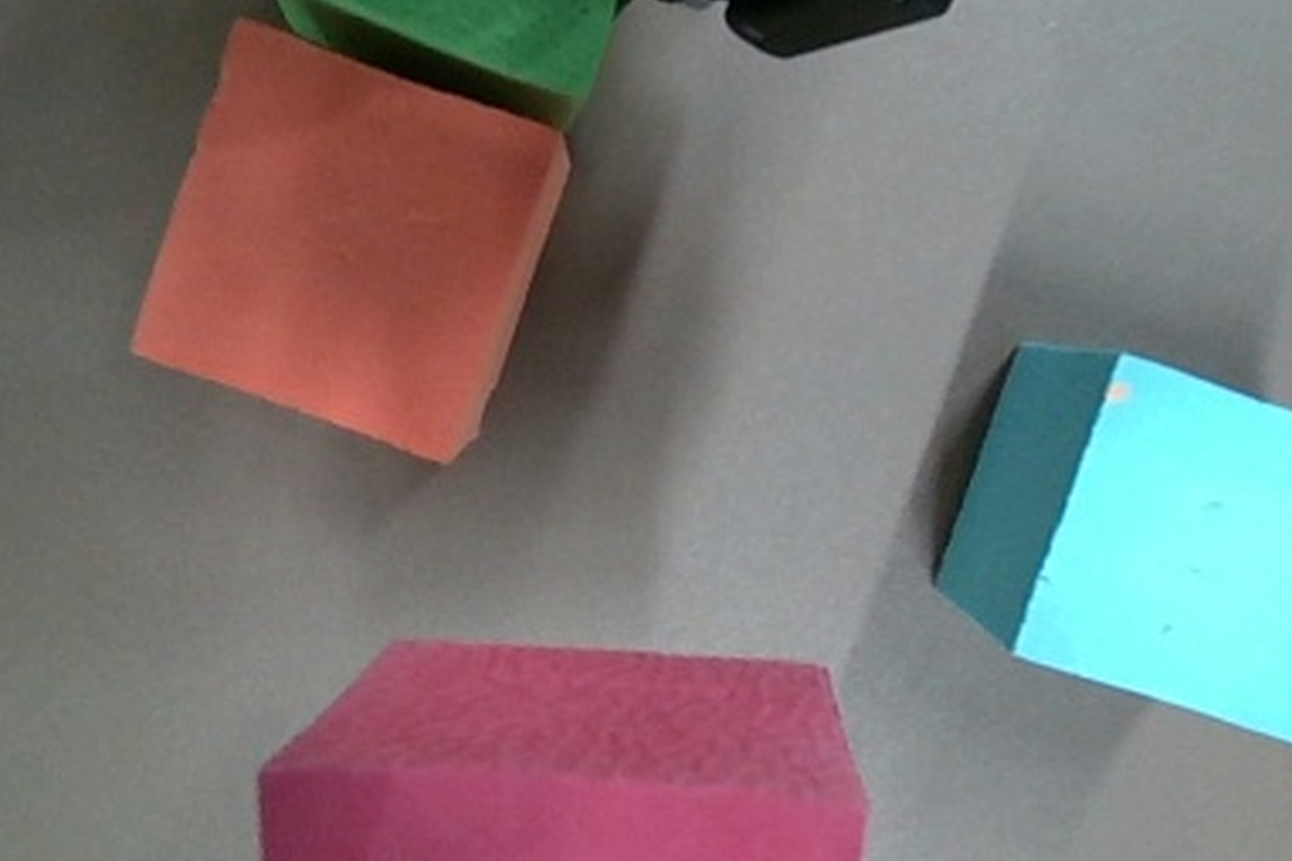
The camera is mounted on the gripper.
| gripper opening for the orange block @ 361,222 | 6.1 cm. |
